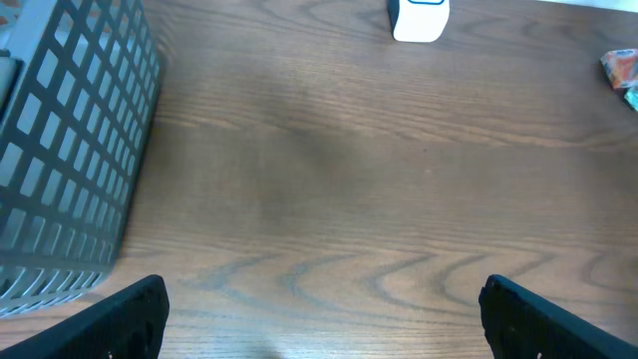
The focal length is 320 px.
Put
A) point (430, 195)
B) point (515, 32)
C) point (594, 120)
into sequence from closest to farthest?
1. point (430, 195)
2. point (594, 120)
3. point (515, 32)

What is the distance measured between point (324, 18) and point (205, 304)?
50.1 cm

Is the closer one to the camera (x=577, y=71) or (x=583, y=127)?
(x=583, y=127)

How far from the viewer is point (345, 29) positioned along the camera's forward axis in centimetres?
57.8

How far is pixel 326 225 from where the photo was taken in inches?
17.90

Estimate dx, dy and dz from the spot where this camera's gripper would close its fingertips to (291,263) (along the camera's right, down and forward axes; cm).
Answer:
(-3.8, 7.8, 33.6)

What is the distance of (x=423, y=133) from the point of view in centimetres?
52.7

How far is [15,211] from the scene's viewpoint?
21.2 centimetres

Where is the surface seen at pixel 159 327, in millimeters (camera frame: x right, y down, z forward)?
(-46, 43, 92)

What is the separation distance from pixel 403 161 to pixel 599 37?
547 millimetres

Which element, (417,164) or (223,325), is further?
(417,164)

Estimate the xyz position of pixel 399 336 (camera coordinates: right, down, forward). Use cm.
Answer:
(10.1, 20.4, 41.9)

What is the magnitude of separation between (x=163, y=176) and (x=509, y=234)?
512mm

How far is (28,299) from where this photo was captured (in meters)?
0.251

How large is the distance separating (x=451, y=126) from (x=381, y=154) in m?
0.138

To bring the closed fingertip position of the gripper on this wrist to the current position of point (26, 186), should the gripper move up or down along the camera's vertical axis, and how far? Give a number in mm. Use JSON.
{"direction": "up", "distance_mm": 29}

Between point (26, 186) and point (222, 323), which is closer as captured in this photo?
point (26, 186)

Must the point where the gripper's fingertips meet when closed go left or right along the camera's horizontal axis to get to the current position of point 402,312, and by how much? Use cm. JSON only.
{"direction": "right", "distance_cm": 10.9}

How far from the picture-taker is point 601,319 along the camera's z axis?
463mm

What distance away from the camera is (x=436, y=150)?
0.519 metres

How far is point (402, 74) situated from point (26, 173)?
516 millimetres

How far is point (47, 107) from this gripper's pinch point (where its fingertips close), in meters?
0.248

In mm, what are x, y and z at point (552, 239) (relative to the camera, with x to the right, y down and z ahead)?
(357, 93, 495)

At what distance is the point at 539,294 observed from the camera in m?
0.463

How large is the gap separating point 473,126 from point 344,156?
23.3 centimetres

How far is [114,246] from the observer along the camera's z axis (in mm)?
372

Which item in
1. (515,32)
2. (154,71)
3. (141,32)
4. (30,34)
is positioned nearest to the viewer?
(30,34)
